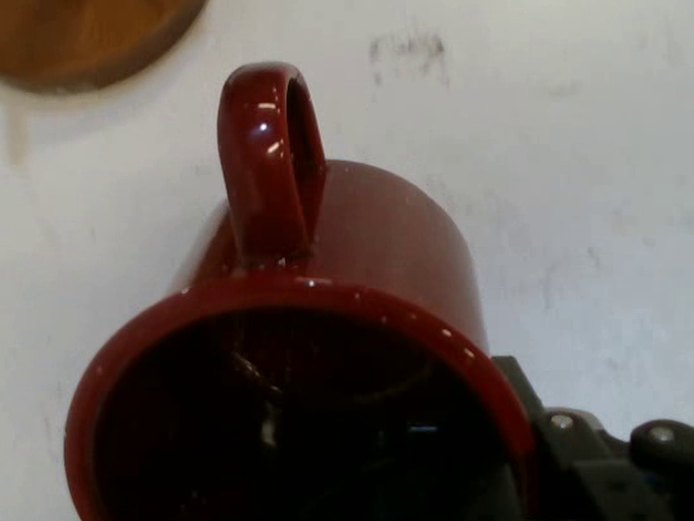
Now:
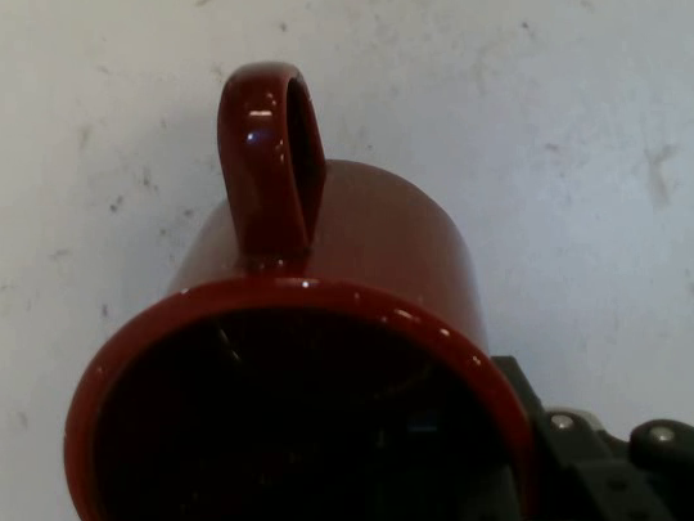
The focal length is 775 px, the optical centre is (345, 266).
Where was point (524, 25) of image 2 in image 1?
[592, 251]
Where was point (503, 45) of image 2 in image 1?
[571, 266]
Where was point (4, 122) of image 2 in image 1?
[99, 275]
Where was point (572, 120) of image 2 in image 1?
[634, 342]
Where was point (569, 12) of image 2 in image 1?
[634, 245]
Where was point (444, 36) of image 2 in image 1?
[517, 251]
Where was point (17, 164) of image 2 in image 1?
[105, 315]
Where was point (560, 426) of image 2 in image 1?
on the gripper
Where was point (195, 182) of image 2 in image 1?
hidden
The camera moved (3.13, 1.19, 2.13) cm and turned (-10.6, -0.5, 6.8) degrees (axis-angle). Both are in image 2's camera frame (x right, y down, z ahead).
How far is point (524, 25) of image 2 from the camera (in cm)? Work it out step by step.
Same point in image 1: (592, 251)
Lens distortion: small
With the camera's turn undone = (592, 251) rotated by (10.6, 0.5, -6.8) degrees = (593, 75)
Shift in x = 593 − 524 = 69 px
Pixels from centre = 593 − 345 = 248 px
Depth = (focal length × move right − pixels from centre × move ahead) ÷ shift = (775 × 3.13 − 248 × 2.13) ÷ 69 = (2425.75 − 528.24) ÷ 69 = 1897.51 ÷ 69 = 27.5 cm
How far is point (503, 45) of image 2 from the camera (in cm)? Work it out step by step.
Same point in image 1: (571, 266)
Lens distortion: small
With the camera's turn undone = (571, 266) rotated by (10.6, 0.5, -6.8) degrees = (573, 93)
Shift in x = 573 − 503 = 70 px
Pixels from centre = 573 − 345 = 228 px
Depth = (focal length × move right − pixels from centre × move ahead) ÷ shift = (775 × 3.13 − 228 × 2.13) ÷ 70 = (2425.75 − 485.64) ÷ 70 = 1940.11 ÷ 70 = 27.7 cm
